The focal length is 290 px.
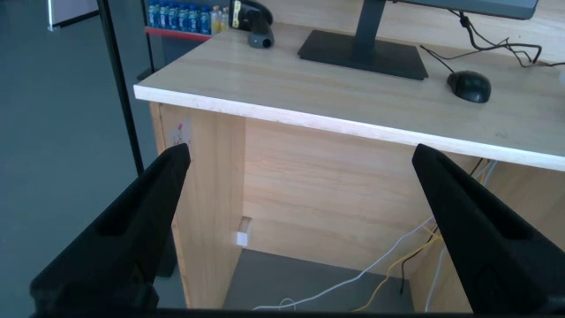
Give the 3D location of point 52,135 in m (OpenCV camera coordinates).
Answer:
(-1.373, -0.176, 1.746)

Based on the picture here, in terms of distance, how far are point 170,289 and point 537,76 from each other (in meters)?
1.179

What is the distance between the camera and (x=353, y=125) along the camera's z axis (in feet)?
1.166

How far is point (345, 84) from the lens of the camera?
17.14 inches

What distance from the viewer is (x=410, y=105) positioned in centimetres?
40.0

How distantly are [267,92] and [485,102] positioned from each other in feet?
1.078

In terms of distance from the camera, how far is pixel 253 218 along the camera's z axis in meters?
1.109

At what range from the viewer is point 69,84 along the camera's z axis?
2073mm

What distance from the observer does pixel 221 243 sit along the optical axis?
2.734ft

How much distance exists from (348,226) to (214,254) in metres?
0.510

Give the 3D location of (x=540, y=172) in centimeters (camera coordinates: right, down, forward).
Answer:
(59.8, 1.8, 66.3)

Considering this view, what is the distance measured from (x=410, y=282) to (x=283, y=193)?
24.83 inches

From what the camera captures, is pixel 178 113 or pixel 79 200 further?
pixel 79 200

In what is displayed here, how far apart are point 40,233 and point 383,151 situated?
5.017 ft

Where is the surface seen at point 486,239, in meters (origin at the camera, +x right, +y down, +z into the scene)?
(0.059, 0.021, 0.082)

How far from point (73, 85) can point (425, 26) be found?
7.554 feet

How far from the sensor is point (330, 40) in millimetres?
574

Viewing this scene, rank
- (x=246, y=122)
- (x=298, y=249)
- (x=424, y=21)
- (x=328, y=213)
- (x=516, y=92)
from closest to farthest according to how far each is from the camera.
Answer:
(x=516, y=92) → (x=424, y=21) → (x=246, y=122) → (x=328, y=213) → (x=298, y=249)

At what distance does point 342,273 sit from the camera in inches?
45.75

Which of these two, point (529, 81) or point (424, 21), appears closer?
point (529, 81)

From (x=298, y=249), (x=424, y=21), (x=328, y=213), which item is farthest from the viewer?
(x=298, y=249)

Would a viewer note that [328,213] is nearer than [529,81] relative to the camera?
No

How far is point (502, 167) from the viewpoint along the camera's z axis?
0.771 meters
